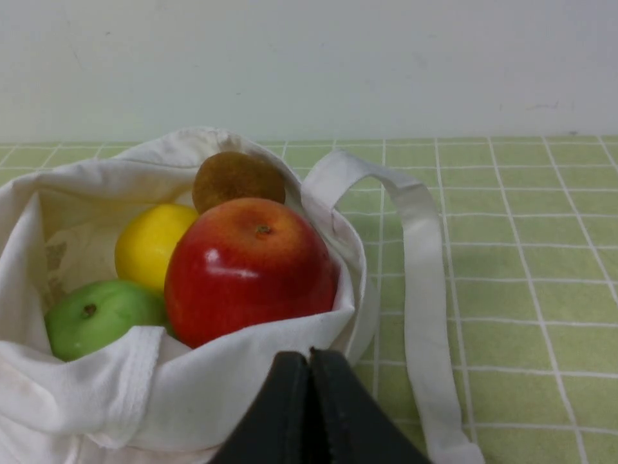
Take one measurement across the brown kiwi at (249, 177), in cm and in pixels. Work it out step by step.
Physical size ≈ 4.8 cm
Edges: (193, 184), (282, 174)
Size in pixels = √((282 − 193)² + (184 − 174)²) = 90 px
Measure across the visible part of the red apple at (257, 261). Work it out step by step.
Physical size ≈ 7.4 cm
Edges: (164, 287), (323, 243)
Size in pixels = √((323 − 164)² + (287 − 243)²) = 165 px
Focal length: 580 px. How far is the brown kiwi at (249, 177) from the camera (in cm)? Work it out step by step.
Depth = focal length × physical size ÷ size in pixels = 580 × 4.8 ÷ 90 = 30.9 cm
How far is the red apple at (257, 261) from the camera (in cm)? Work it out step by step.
Depth = focal length × physical size ÷ size in pixels = 580 × 7.4 ÷ 165 = 26.0 cm
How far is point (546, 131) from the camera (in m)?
0.566
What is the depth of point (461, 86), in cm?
55.1
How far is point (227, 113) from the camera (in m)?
0.606
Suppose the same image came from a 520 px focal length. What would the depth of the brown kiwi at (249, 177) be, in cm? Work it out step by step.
Depth = focal length × physical size ÷ size in pixels = 520 × 4.8 ÷ 90 = 27.7 cm
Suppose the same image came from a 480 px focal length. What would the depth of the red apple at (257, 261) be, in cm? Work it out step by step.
Depth = focal length × physical size ÷ size in pixels = 480 × 7.4 ÷ 165 = 21.5 cm
